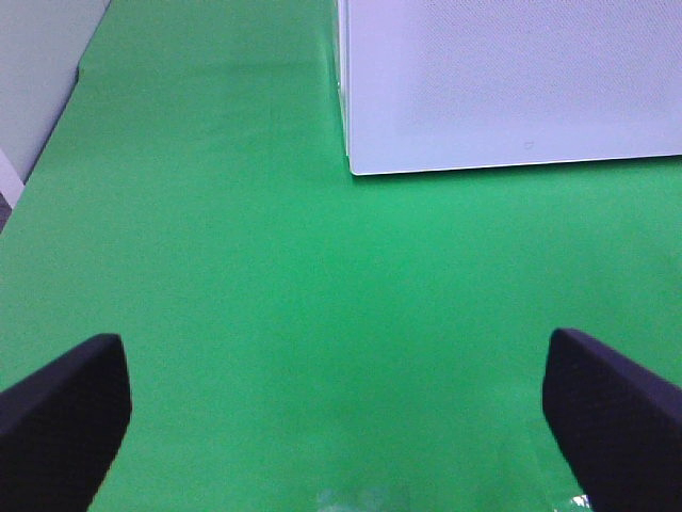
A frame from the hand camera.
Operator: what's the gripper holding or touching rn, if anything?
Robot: It isn't holding anything that I can see.
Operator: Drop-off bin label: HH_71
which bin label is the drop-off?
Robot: The drop-off bin label is HH_71.
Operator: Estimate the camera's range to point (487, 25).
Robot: Point (487, 25) sits about 419 mm away.
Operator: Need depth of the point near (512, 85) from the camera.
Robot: 462 mm, roughly.
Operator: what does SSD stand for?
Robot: Solid-state drive
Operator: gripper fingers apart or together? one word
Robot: Apart
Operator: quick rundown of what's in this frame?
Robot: A mostly bare green surface fills the view, with a large pale lavender-white panel or box at the top right. Two dark gripper fingers come in from the left and right lower edges. There are some faint shiny patches along the bottom.
